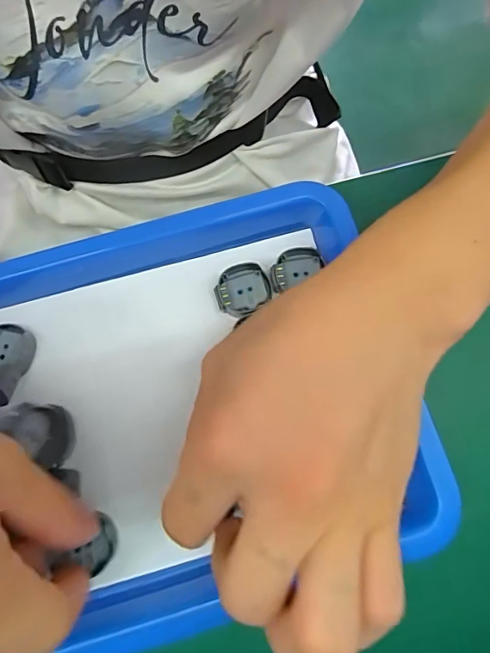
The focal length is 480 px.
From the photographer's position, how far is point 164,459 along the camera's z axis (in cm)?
23.9

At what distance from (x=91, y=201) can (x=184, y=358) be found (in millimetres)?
151

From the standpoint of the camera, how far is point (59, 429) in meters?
0.221

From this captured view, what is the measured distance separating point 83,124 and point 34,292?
93 millimetres

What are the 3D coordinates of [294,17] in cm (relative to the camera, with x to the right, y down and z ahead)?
(2.6, -16.2, 23.5)

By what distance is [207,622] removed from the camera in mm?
226

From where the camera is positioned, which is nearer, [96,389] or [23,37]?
[23,37]

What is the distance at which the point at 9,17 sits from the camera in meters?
0.189

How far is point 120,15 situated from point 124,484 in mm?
221

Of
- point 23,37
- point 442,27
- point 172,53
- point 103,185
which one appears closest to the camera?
point 23,37

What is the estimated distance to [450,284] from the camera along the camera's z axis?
16.6 cm

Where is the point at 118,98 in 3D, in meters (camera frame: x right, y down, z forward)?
(-0.065, -0.118, 0.234)

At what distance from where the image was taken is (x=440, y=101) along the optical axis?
0.934 metres

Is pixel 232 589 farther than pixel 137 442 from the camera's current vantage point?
No

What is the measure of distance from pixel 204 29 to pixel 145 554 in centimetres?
24.5

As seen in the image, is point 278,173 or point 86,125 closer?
point 86,125

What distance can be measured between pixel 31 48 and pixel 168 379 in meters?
0.168

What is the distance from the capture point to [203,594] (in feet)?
0.723

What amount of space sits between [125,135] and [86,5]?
7.0 centimetres

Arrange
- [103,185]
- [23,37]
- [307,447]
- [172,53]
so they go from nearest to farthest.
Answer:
[307,447]
[23,37]
[172,53]
[103,185]

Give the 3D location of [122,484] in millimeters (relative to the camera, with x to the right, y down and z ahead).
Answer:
(-58, 73, 236)

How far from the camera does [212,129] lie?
0.282 meters

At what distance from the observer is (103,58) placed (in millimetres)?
218
